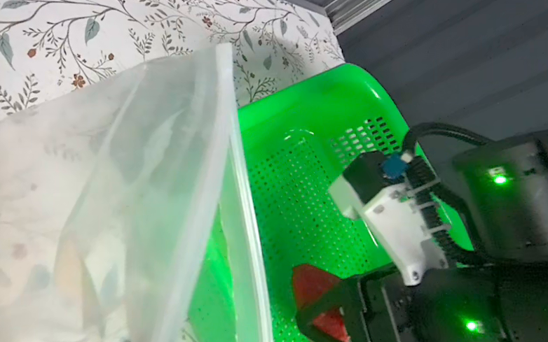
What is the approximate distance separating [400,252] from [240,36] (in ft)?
1.109

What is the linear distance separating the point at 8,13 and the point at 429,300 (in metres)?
0.380

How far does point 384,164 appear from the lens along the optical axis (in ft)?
1.321

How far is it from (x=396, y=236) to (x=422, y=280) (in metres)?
0.031

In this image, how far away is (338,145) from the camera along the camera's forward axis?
0.643 metres

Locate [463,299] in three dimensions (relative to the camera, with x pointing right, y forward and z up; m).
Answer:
(0.111, 0.354, -0.072)

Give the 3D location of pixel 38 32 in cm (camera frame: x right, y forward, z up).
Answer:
(-20.6, 37.1, 11.3)

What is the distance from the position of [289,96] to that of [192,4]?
19.5 cm

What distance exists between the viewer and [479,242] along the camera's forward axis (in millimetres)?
340

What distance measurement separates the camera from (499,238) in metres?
0.318

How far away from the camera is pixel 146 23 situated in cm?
48.3

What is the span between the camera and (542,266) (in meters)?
0.330

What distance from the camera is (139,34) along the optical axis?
0.468 meters

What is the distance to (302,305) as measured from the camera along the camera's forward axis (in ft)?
1.446

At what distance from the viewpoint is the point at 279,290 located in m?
0.502

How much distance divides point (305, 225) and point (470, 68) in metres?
0.374

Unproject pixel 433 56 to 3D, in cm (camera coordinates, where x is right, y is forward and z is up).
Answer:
(23.2, 80.2, 17.0)
